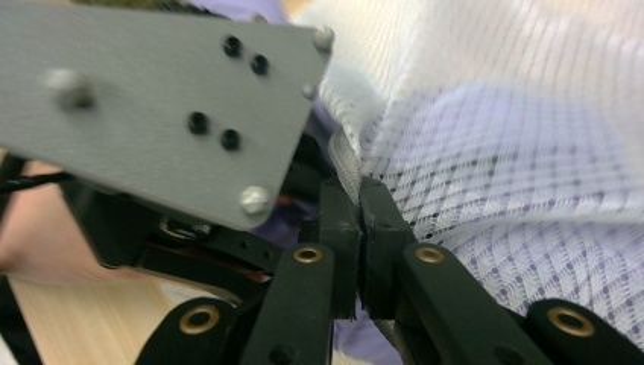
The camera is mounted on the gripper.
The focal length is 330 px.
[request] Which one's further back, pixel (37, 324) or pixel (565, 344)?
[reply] Pixel (37, 324)
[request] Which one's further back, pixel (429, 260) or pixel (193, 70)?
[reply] Pixel (429, 260)
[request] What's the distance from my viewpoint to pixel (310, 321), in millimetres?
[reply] ~62 millimeters
